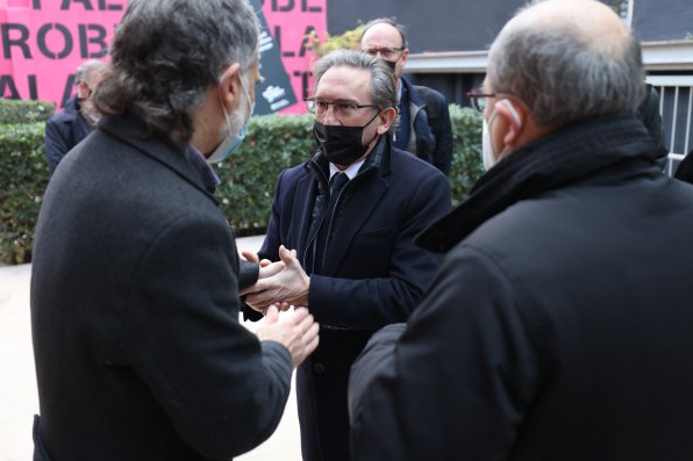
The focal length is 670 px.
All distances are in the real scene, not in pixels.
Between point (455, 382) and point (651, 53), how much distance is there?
21.3 feet

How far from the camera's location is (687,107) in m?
6.64

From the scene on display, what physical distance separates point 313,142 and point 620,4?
9.04 m

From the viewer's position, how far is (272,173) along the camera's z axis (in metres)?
7.22

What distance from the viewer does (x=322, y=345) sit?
2385 mm

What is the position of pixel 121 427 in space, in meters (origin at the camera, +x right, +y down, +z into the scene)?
(-0.47, 0.41, 1.39)

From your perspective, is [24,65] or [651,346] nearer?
[651,346]

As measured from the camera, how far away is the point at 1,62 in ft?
36.2

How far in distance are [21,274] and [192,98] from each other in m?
5.66

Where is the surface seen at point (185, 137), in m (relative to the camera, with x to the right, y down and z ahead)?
(-0.34, -0.20, 1.40)

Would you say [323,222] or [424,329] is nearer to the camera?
[424,329]

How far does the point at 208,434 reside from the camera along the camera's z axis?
133 centimetres

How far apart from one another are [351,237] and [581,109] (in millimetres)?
1180

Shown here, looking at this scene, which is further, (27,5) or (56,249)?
(27,5)

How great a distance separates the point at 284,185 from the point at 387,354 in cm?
138

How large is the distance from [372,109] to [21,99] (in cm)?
1064

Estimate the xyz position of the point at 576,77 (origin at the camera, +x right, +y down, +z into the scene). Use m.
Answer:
(0.40, -0.27, 1.18)

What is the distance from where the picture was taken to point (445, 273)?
1190mm

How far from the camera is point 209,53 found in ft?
4.48

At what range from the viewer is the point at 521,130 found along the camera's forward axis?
4.24 feet

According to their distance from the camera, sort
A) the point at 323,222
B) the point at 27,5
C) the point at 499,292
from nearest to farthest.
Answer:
the point at 499,292 → the point at 323,222 → the point at 27,5

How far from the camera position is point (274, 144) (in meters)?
7.19

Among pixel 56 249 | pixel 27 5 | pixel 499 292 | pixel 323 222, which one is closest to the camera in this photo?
pixel 499 292
